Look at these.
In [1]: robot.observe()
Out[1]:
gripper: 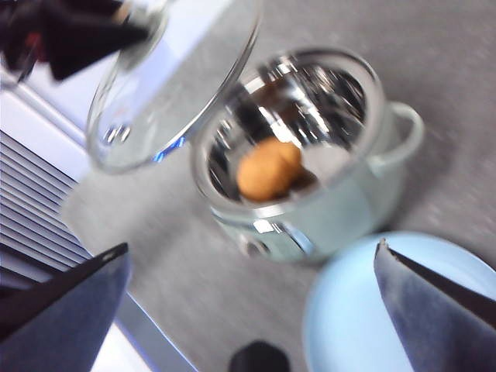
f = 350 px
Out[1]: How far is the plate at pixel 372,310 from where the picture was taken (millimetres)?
371 millimeters

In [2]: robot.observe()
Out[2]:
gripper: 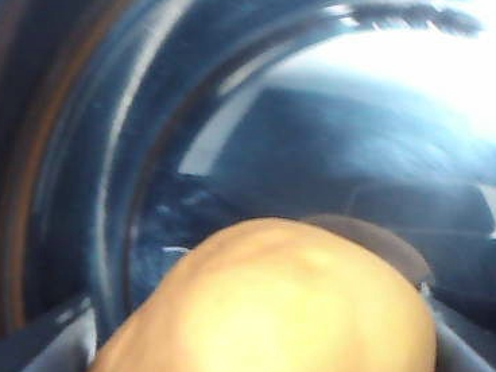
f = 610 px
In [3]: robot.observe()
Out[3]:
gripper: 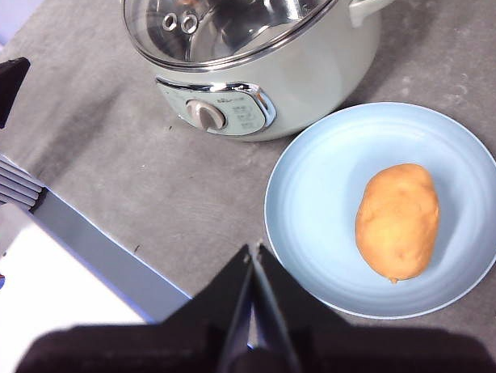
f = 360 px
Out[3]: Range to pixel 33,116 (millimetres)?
585 millimeters

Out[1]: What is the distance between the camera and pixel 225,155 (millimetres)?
460 millimeters

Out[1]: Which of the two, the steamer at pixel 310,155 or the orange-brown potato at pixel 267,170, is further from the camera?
The steamer

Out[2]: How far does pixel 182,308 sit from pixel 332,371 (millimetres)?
25 millimeters

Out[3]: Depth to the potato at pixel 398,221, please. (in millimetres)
271 millimeters

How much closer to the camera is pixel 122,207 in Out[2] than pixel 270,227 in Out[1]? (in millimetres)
200 millimeters

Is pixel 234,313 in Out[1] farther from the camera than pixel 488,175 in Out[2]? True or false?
True

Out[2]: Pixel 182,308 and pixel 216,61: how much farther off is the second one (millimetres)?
61 millimeters

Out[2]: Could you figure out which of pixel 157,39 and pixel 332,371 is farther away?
Pixel 157,39

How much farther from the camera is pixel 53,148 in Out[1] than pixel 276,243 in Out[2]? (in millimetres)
1255 millimeters

